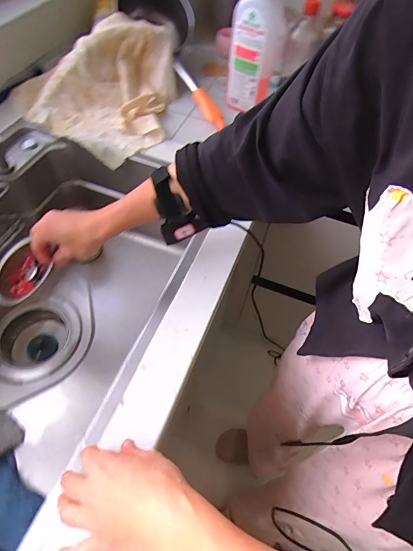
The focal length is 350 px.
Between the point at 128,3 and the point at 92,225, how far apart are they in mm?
615

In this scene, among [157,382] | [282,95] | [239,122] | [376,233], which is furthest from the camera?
[157,382]

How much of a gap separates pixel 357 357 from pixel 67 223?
0.399 meters

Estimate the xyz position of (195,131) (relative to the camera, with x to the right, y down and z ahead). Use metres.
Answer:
(-0.023, -0.304, 0.732)

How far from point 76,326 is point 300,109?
58.1cm

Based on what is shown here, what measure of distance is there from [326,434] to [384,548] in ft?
0.694

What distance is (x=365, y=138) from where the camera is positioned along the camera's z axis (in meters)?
0.269

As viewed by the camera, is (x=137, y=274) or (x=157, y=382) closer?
(x=157, y=382)

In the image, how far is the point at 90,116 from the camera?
70.4 cm

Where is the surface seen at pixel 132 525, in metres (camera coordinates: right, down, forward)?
(-0.055, 0.186, 0.261)

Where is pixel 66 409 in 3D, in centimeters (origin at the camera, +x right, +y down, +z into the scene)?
(-25.5, 24.3, 63.3)

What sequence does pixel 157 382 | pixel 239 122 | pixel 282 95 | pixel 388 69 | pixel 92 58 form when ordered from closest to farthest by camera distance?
pixel 388 69, pixel 282 95, pixel 239 122, pixel 157 382, pixel 92 58

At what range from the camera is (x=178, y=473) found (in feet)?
0.924

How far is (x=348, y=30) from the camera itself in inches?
10.08

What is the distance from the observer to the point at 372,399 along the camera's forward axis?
37.7 centimetres

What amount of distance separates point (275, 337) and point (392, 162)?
0.644 meters

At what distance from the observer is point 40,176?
689 mm

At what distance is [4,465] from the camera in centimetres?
53.2

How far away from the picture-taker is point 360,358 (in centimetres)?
38.9

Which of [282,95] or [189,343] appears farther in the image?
[189,343]

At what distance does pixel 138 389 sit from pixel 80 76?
0.636 meters

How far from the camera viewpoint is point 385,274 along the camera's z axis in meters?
0.275

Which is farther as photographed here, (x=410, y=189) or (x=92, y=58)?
(x=92, y=58)
